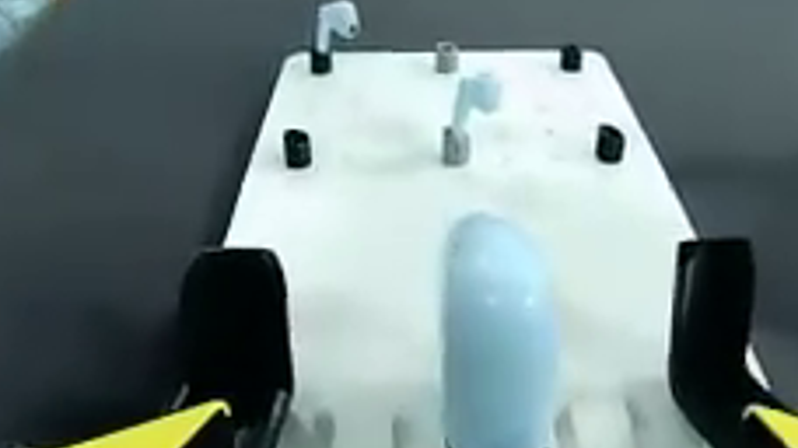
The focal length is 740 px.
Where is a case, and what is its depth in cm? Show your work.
Location: (498, 334)
Edge pixels: (442, 385), (558, 385)
Apparent size = 558 - 442 = 116 px
Physical size: about 2.2 cm
Distance = focal length * physical size / apparent size = 740 * 2.2 / 116 = 14.0 cm
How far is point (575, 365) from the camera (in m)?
0.193
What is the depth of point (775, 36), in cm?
43.1
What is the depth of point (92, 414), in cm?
17.4
